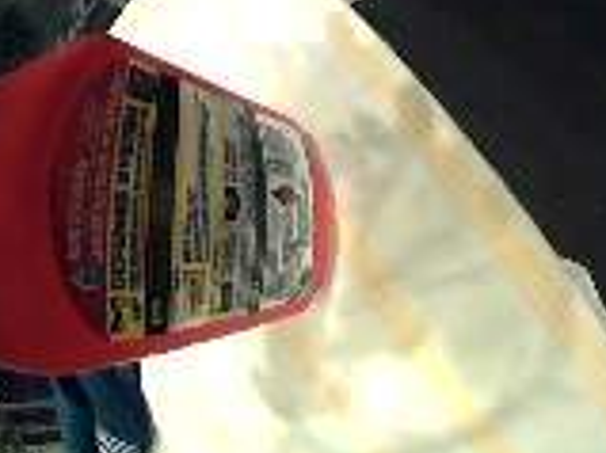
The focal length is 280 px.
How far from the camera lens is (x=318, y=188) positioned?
0.485 feet

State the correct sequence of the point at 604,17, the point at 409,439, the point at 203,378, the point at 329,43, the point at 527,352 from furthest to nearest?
the point at 604,17 → the point at 203,378 → the point at 329,43 → the point at 409,439 → the point at 527,352

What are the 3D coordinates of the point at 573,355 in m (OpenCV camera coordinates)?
(0.113, 0.065, 0.086)

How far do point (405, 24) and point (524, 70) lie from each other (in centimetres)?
42.0

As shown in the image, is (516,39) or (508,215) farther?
(516,39)

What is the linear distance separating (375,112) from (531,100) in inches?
28.90

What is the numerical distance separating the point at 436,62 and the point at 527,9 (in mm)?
358

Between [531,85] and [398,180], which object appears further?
[531,85]

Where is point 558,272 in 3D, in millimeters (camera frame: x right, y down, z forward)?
(108, 25, 93)

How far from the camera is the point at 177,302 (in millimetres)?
89

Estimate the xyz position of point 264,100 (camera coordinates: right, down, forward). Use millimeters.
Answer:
(-31, -88, 197)

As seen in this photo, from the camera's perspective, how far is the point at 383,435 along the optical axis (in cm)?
14.0

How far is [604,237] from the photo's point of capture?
45.2 centimetres

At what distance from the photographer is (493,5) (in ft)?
1.912

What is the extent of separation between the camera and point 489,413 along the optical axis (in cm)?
10.8

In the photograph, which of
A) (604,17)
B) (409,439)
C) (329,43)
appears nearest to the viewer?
(409,439)

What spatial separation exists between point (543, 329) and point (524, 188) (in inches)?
26.29

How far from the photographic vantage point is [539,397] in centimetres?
9.4

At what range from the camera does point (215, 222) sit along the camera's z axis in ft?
0.322

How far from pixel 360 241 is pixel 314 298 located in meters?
0.043

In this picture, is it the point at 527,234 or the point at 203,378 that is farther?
the point at 203,378

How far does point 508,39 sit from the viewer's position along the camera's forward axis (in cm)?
56.8

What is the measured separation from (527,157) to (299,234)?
2.403 feet
